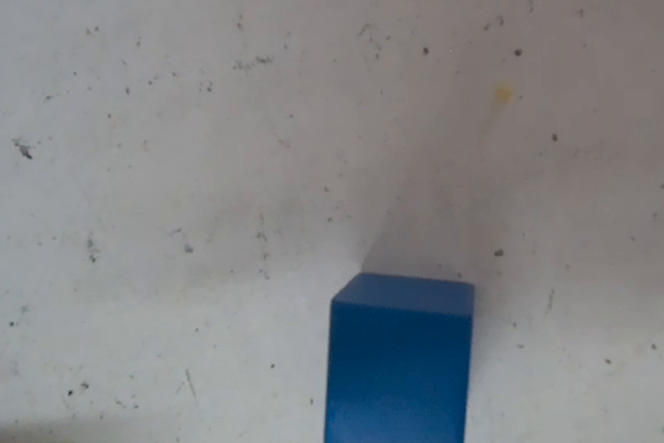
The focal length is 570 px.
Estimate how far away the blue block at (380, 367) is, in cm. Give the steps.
True size ≈ 2.9 cm
Edges: (328, 363), (469, 374)
Size in the image = √((469 − 328)² + (374 − 363)²) = 141 px
Depth = focal length × true size / size in the image = 570 × 2.9 / 141 = 11.7 cm
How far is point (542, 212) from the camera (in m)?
0.139
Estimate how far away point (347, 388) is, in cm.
11.8
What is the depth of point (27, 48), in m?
0.150
